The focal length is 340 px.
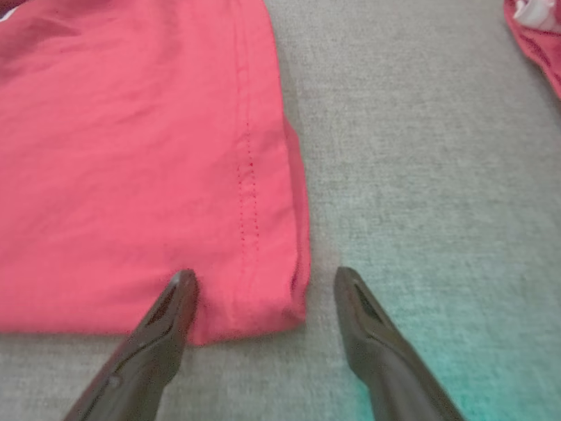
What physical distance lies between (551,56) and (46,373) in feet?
0.716

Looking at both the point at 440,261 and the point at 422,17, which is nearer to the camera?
the point at 440,261

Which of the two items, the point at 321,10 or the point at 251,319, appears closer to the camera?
the point at 251,319

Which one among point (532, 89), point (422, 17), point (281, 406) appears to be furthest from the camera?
point (422, 17)

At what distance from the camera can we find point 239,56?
160 mm

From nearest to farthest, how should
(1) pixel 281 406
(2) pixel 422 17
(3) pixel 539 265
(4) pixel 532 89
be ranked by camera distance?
(1) pixel 281 406 < (3) pixel 539 265 < (4) pixel 532 89 < (2) pixel 422 17

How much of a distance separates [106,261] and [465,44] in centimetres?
18.8

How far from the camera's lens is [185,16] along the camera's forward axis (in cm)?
19.5

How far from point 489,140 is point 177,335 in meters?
0.130

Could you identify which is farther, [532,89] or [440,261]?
[532,89]

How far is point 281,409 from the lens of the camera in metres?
0.081

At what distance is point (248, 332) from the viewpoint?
0.290ft

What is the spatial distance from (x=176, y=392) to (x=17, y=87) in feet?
0.529

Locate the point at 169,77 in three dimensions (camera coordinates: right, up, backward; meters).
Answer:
(-0.050, 0.060, -0.159)

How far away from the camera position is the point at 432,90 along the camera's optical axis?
0.154 metres

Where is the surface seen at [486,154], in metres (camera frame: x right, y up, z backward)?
(0.074, 0.020, -0.131)

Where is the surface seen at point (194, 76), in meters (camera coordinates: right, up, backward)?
(-0.039, 0.060, -0.160)

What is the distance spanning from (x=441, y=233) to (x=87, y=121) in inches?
5.54

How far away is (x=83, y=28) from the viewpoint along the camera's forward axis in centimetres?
19.2

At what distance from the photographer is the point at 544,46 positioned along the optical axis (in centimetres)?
15.9

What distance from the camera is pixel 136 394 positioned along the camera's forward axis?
0.062 m

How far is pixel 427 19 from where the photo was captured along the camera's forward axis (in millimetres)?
196

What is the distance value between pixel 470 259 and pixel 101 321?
0.360ft
